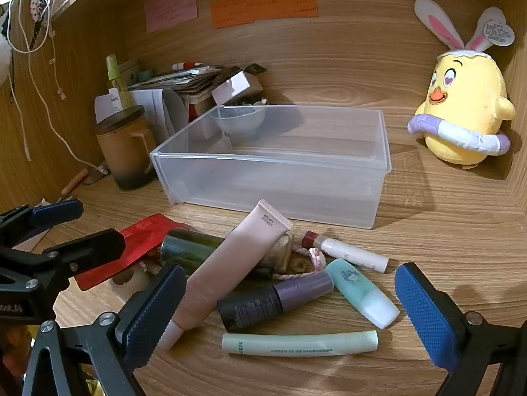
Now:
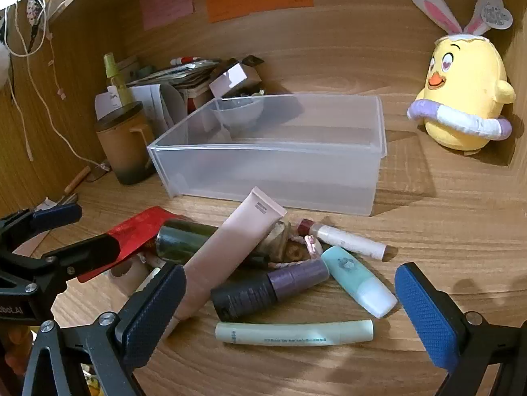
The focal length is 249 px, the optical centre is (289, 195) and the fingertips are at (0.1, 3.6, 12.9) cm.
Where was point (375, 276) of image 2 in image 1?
[378, 288]
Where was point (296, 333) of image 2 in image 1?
[302, 344]
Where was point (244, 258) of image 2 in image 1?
[250, 269]
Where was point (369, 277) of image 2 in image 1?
[372, 289]
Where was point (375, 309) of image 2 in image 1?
[378, 320]
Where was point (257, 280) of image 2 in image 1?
[264, 291]
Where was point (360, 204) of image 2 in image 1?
[362, 217]
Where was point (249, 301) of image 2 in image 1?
[256, 312]
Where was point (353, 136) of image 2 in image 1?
[354, 148]
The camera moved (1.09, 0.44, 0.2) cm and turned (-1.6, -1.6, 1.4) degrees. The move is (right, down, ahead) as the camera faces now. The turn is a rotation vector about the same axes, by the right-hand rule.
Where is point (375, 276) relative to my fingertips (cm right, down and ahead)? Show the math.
Match in image 1: (378, 288)
Lens distortion: too large to triangulate
Depth: about 17.2 cm
Right of the camera: about 6.4 cm
Down from the camera: about 6.0 cm
Offset = (right, down, depth) - fingertips = (6.4, 6.0, 17.2) - (0.1, 3.6, 12.9) = (6.3, 2.4, 4.3) cm
Between the fingers? no
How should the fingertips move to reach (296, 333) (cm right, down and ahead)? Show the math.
Match in image 1: (302, 344)
Lens distortion: too large to triangulate
Depth: about 14.3 cm
Right of the camera: about 0.4 cm
Down from the camera: about 8.9 cm
Offset = (right, down, depth) - fingertips = (0.4, 8.9, 14.3) - (0.1, 3.6, 12.9) = (0.3, 5.3, 1.4) cm
Between the fingers? no
